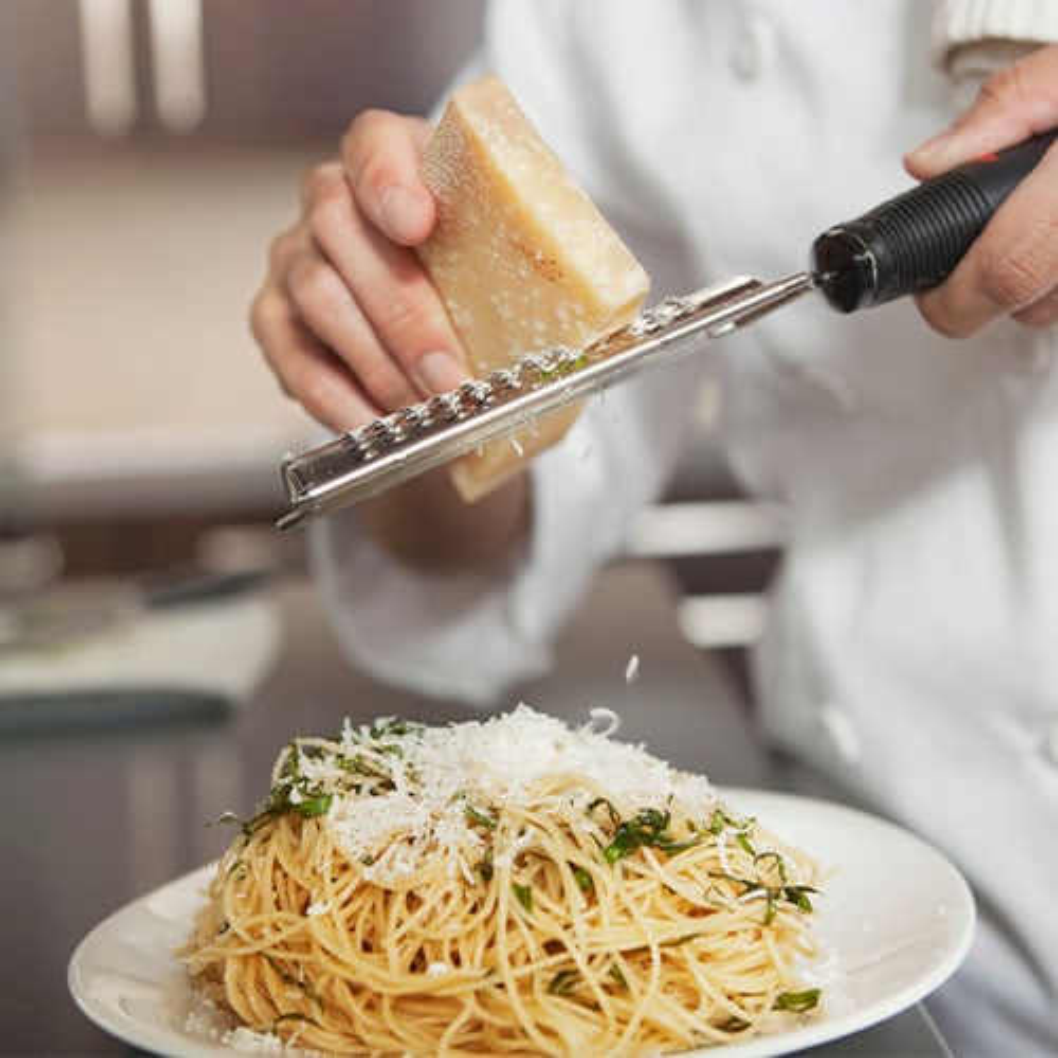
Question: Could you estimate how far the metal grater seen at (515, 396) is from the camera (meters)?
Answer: About 0.878 m

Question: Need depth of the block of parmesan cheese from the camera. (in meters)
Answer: About 0.939 m

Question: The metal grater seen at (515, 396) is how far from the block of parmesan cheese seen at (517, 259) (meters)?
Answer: About 0.078 m

